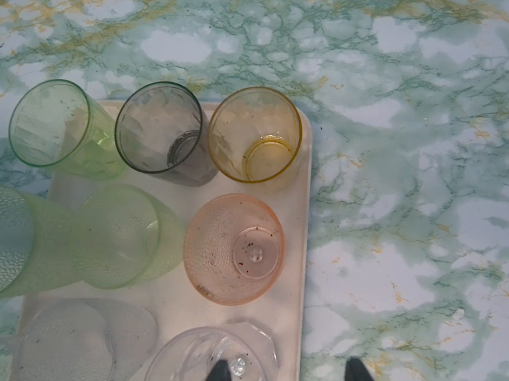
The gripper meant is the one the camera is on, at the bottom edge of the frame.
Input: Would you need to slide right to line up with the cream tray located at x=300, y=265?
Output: Yes
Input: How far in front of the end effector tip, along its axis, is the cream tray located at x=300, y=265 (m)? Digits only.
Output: 0.168
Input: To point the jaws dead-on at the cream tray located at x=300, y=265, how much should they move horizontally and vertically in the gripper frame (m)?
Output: right 0.016 / down 0.094
